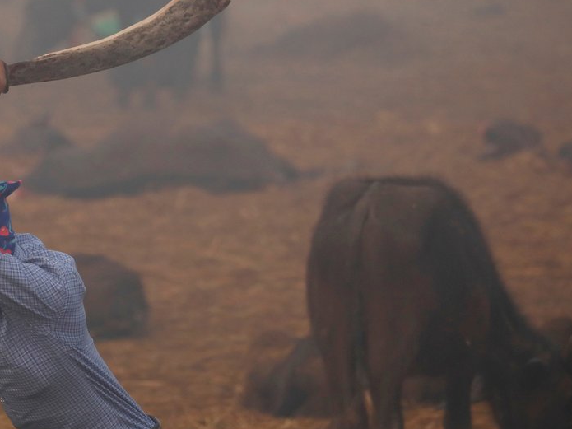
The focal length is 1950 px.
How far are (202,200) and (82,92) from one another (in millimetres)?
10730

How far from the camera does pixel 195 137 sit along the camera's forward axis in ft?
66.4

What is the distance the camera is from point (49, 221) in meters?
17.8

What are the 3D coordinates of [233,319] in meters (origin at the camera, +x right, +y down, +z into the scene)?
(-0.36, 0.72, 13.40)

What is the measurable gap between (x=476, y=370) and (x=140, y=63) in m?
19.3

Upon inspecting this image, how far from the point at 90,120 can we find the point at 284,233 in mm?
9372

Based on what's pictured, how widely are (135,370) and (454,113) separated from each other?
14.0 m

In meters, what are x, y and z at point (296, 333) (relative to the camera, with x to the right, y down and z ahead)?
(0.07, 0.77, 12.70)

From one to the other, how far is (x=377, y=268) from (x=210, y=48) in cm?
2807

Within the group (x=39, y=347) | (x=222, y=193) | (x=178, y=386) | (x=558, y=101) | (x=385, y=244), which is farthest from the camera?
(x=558, y=101)

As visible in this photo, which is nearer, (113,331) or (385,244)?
(385,244)

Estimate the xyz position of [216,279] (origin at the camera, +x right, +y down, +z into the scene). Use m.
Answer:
(-0.54, 0.50, 15.02)

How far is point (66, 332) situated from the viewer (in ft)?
18.3

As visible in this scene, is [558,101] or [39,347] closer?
[39,347]

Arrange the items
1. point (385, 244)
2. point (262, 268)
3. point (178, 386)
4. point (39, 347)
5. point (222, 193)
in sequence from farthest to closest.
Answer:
point (222, 193)
point (262, 268)
point (178, 386)
point (385, 244)
point (39, 347)

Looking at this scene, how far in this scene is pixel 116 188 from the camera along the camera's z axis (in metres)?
19.4

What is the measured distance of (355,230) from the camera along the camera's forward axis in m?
8.14

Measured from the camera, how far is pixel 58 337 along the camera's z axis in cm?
553

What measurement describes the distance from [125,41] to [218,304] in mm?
8672

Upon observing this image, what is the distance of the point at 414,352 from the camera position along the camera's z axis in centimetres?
789

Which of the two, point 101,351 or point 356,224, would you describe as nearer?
point 356,224

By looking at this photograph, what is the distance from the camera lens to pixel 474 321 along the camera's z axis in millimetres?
8307

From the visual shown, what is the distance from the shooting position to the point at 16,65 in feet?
18.0
